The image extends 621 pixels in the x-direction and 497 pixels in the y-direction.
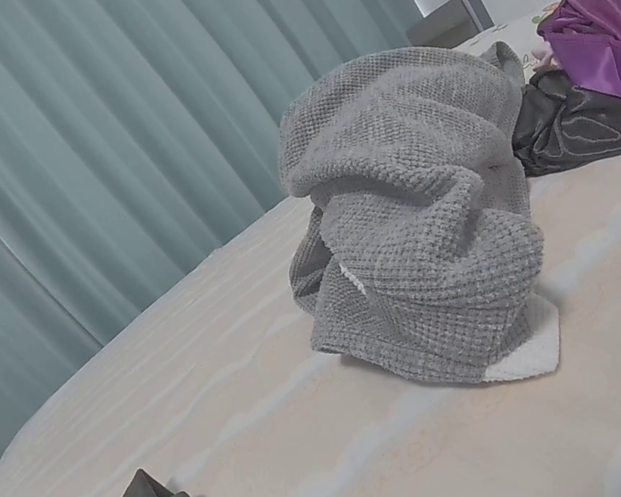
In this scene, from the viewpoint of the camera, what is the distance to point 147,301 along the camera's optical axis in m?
1.298

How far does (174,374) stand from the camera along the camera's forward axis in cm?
33.9

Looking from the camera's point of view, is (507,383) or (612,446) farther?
(507,383)

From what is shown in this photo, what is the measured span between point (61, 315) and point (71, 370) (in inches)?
9.09

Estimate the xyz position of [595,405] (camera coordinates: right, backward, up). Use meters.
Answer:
(0.085, -0.085, -0.041)

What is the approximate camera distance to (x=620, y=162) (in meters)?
0.197

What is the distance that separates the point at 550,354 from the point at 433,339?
0.040 meters

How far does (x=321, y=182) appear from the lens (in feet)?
0.623

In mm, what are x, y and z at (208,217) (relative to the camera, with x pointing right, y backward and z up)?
(-351, -1306, 113)

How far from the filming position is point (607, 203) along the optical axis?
0.169 meters

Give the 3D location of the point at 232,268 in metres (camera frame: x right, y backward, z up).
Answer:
(-0.129, -0.616, -0.030)

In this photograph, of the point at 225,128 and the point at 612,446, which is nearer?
the point at 612,446

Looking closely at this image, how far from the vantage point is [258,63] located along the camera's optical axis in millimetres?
1272

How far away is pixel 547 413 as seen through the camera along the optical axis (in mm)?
93

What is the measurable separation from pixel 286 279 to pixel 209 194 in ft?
3.297

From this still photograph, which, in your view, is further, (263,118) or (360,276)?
(263,118)

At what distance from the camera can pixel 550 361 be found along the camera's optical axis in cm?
10.5

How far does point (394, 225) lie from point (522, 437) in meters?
0.084

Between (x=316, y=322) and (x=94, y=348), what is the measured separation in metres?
1.419

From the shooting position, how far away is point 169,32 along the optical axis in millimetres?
1185

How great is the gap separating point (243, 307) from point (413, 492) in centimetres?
29.9

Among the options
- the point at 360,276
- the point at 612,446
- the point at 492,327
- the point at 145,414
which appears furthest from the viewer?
the point at 145,414

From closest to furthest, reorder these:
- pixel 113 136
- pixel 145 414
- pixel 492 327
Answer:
pixel 492 327 < pixel 145 414 < pixel 113 136
